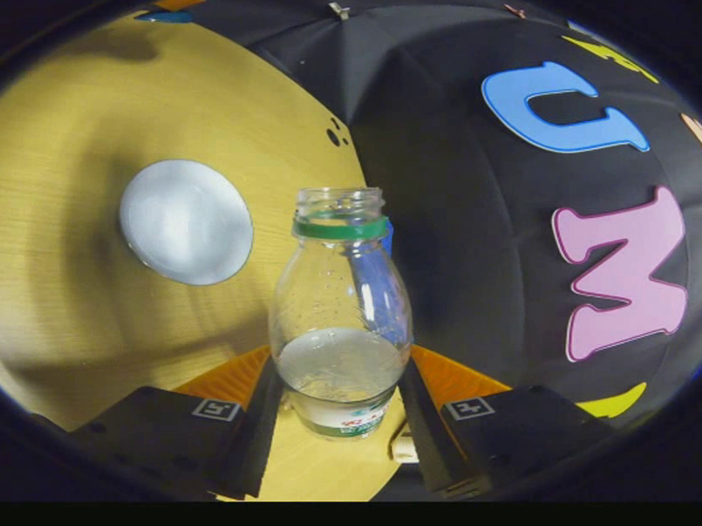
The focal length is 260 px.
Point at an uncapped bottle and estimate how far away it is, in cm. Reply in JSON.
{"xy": [339, 310], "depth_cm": 9.5}
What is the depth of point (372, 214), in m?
0.095
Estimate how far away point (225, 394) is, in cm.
8.3
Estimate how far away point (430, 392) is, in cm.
8.8
